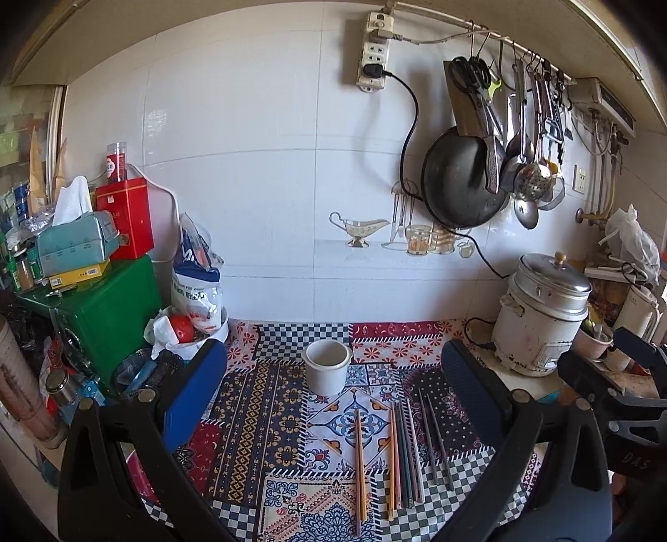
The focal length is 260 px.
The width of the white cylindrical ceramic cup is 8.5cm.
